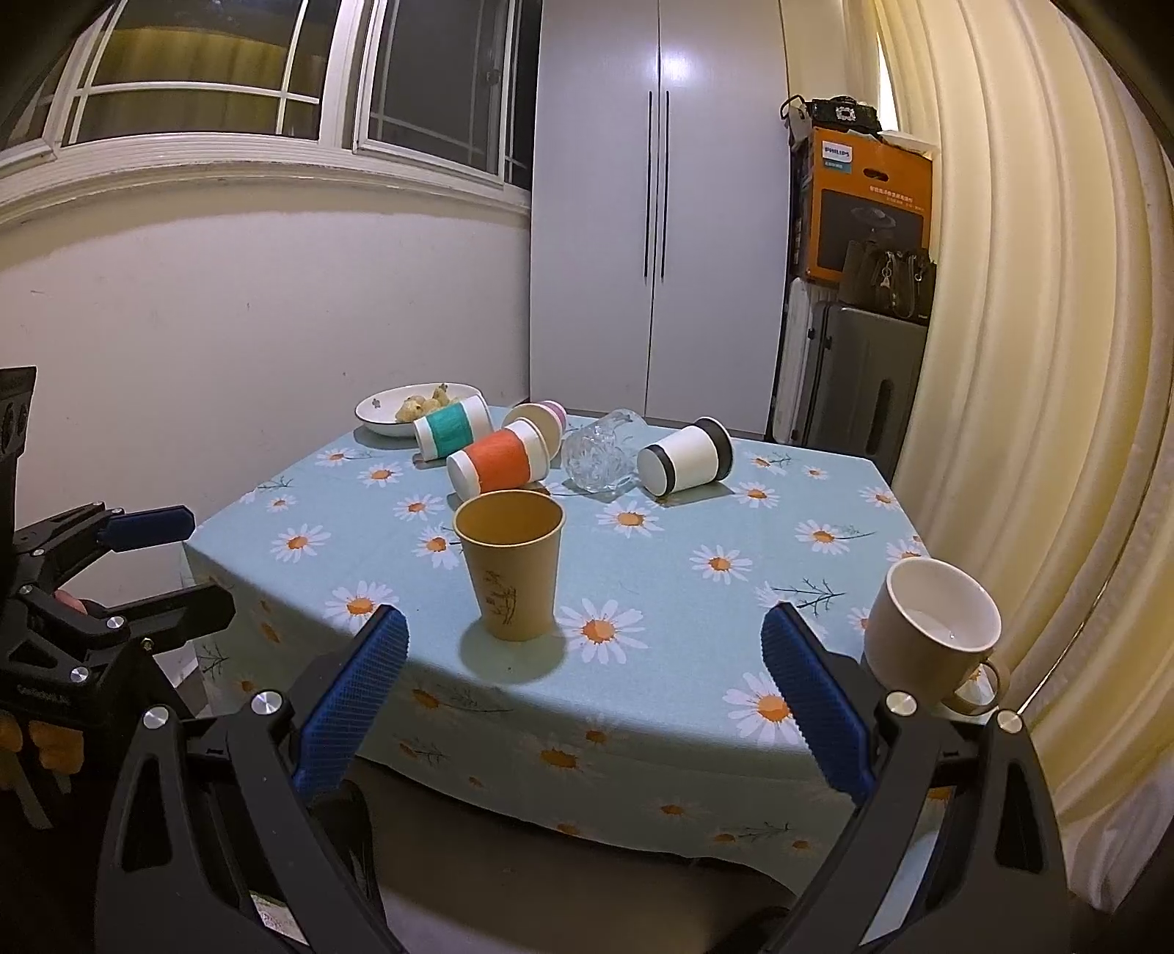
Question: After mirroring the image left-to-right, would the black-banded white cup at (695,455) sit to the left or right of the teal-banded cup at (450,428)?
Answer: left

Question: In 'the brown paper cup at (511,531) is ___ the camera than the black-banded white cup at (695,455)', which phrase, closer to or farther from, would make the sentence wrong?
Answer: farther from

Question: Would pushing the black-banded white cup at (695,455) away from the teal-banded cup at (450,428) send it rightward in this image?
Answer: yes

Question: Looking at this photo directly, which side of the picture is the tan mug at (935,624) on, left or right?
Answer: right

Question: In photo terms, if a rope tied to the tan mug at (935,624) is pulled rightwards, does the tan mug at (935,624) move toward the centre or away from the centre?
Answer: away from the centre

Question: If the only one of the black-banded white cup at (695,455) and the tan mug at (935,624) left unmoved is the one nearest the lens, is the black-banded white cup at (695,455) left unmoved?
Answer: no

